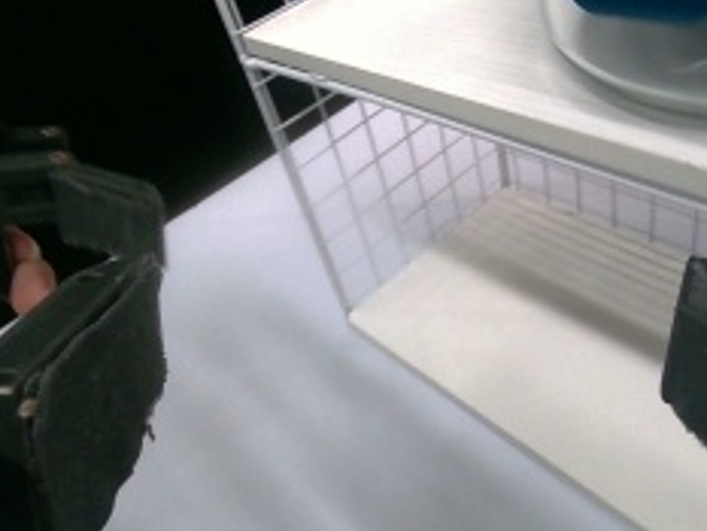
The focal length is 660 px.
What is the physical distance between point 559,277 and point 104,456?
34.7 centimetres

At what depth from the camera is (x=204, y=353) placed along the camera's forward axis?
44.2 cm

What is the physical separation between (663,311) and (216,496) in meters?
0.26

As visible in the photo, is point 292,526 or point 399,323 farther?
point 399,323

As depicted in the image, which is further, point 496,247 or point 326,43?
point 496,247

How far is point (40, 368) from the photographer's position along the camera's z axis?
0.07 meters

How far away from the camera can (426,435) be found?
0.35 metres

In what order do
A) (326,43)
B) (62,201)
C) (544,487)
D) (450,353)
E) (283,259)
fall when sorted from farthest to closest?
(283,259)
(450,353)
(544,487)
(326,43)
(62,201)

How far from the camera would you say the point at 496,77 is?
0.21 m

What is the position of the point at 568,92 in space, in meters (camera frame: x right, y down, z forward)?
(0.063, -0.050, 0.192)

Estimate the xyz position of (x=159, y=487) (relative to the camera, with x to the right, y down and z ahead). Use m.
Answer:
(-0.110, 0.126, 0.372)

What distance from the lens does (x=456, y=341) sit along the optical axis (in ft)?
1.23

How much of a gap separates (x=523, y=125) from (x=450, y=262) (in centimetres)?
23.7

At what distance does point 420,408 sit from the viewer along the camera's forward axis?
0.36 meters

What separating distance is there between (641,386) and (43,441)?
0.31 meters

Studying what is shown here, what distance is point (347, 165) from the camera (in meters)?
0.56

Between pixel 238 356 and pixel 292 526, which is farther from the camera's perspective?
pixel 238 356

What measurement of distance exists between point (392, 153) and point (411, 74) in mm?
331

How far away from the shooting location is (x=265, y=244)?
1.683 ft

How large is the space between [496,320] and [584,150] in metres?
0.21

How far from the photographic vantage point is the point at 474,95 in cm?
20.3

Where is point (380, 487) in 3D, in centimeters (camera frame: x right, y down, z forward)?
(1.4, 11.3, 33.6)

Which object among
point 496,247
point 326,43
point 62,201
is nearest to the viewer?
point 62,201
